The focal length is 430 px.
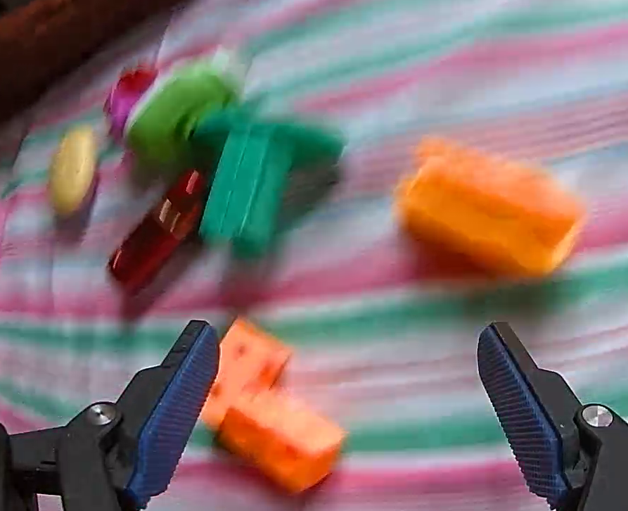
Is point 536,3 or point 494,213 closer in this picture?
point 494,213

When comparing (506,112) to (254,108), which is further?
(254,108)

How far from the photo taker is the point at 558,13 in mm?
164

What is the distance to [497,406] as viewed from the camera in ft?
0.320

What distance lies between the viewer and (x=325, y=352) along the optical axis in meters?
0.164

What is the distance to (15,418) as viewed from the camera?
227 millimetres

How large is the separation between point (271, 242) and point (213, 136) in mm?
54

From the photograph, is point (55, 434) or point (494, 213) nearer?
point (55, 434)

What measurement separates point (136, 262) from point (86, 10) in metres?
0.260

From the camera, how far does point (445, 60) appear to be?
0.184m

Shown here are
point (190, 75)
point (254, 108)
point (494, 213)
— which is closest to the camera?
point (494, 213)

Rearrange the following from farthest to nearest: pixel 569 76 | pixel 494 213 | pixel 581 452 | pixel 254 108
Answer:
pixel 254 108
pixel 569 76
pixel 494 213
pixel 581 452

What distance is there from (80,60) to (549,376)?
452mm

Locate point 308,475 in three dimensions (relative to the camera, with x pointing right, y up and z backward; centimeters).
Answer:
(-0.3, -7.4, -13.2)

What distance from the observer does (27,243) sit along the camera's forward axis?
0.925 feet

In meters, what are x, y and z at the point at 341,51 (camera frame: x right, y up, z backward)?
(0.014, 0.109, -0.214)

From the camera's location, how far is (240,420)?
0.147m

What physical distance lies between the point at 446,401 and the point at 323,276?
6.9 cm

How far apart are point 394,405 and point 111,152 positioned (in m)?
0.245

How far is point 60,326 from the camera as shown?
235 millimetres

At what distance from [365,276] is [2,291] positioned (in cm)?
29.1

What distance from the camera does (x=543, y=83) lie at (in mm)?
159

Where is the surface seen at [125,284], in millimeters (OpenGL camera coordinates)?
(-93, -16, -200)
